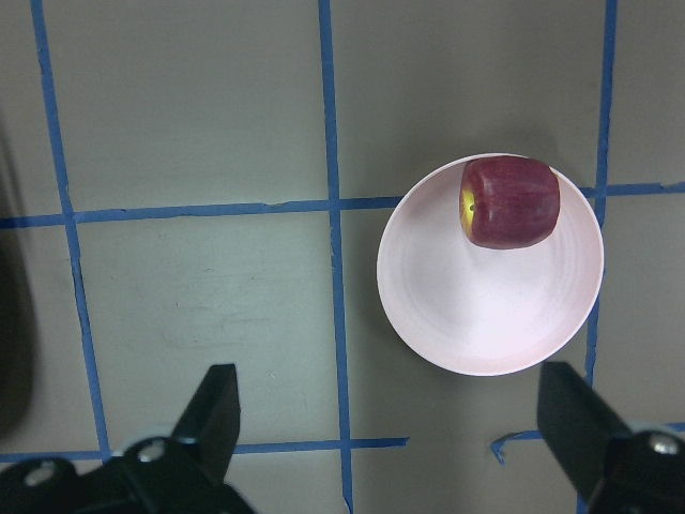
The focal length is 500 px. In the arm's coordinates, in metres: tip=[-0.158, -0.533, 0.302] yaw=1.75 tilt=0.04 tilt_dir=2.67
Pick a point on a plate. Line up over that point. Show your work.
Plate: at (482, 321)
Spot straight below the gripper: (362, 240)
Error right in the picture ≈ 0.111 m
Error up in the picture ≈ -0.077 m
Picture right, in the arm's axes = (cos(yaw), sin(yaw)) = (cos(1.75), sin(1.75)) = (-0.178, 0.984)
Picture up, in the arm's axes = (-sin(yaw), cos(yaw)) = (-0.984, -0.178)
Move = error right × picture right + error up × picture up = 0.111 × (-0.178, 0.984) + (-0.077) × (-0.984, -0.178) = (0.056, 0.123) m
Goal = tip + move = (-0.158, -0.533) + (0.056, 0.123) = (-0.102, -0.410) m
Length of the move = √(0.056² + 0.123²) = 0.135 m
Already lined up (within 0.02 m)? 0.135 ≥ 0.02, so no
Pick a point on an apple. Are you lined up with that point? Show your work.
Apple: at (510, 200)
Spot straight below the gripper: (362, 240)
Error right in the picture ≈ 0.109 m
Error up in the picture ≈ 0.040 m
Picture right, in the arm's axes = (cos(yaw), sin(yaw)) = (cos(1.75), sin(1.75)) = (-0.178, 0.984)
Picture up, in the arm's axes = (-sin(yaw), cos(yaw)) = (-0.984, -0.178)
Move = error right × picture right + error up × picture up = 0.109 × (-0.178, 0.984) + 0.040 × (-0.984, -0.178) = (-0.059, 0.100) m
Goal = tip + move = (-0.158, -0.533) + (-0.059, 0.100) = (-0.217, -0.433) m
Length of the move = √((-0.059)² + 0.100²) = 0.116 m
Lined up (within 0.02 m)? 0.116 ≥ 0.02, so no
